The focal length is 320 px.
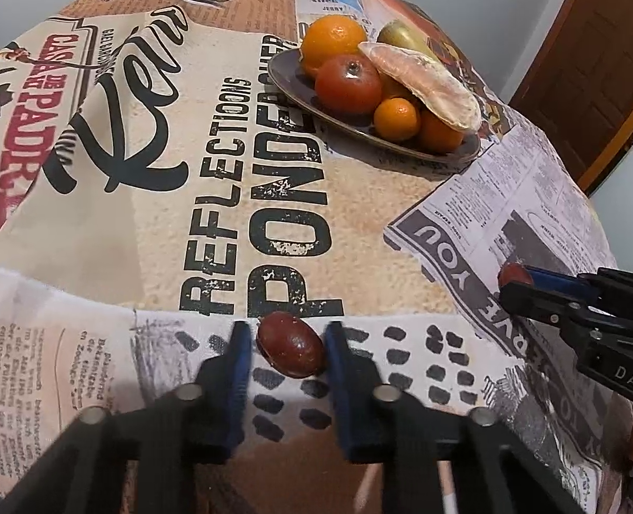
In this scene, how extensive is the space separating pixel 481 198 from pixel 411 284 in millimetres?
116

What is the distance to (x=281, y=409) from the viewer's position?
111mm

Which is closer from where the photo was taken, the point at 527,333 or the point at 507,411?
the point at 507,411

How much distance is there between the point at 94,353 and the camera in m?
0.098

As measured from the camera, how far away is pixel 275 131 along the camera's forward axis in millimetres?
199

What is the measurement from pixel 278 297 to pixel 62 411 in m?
0.102

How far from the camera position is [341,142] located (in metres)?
0.212

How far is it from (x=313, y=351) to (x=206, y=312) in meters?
0.047

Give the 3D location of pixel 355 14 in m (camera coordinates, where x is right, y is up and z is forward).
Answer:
(0.065, 0.353, 0.375)

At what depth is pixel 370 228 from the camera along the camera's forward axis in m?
0.175

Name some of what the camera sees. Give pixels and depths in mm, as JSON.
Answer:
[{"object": "small dark-red fruit", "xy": [291, 343], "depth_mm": 116}, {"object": "bench", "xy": [195, 205], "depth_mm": 153}]

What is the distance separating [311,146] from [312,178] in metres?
0.030

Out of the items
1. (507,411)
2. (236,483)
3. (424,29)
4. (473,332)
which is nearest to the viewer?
(236,483)

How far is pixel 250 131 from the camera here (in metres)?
0.192

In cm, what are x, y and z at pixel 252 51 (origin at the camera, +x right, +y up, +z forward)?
(-6.0, 20.7, 27.4)

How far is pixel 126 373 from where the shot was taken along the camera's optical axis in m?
0.100

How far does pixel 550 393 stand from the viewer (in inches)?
5.38

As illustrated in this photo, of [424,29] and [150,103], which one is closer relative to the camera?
[150,103]
